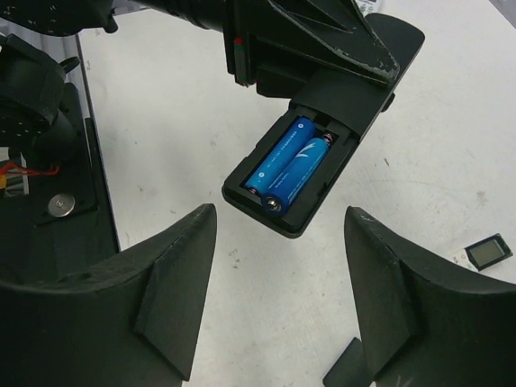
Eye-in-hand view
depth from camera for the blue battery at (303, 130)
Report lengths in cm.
16
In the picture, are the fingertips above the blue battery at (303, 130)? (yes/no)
No.
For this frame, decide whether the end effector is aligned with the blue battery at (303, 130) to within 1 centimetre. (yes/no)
No.
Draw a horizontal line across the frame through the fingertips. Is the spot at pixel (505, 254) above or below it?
Below.
